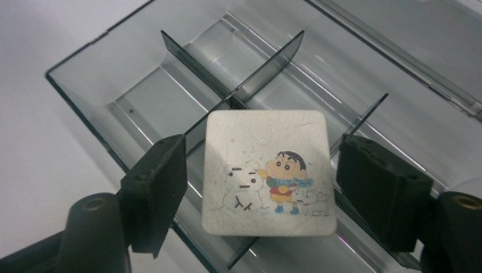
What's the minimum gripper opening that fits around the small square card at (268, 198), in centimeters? Somewhere near 4.8 centimeters.
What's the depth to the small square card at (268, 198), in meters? Roughly 0.104 meters.
